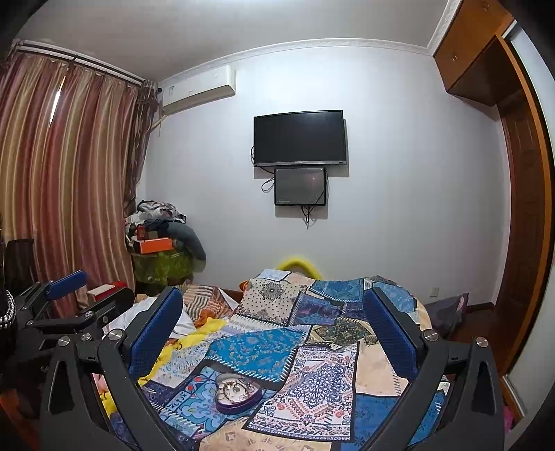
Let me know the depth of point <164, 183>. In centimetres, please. 204.9 centimetres.
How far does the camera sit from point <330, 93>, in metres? 1.475 metres.
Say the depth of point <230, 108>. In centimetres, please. 174.4 centimetres.
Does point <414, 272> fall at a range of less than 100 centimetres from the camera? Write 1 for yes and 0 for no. 0
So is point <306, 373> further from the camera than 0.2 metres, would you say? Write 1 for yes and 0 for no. 1
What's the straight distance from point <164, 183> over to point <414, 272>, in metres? 2.534 metres.
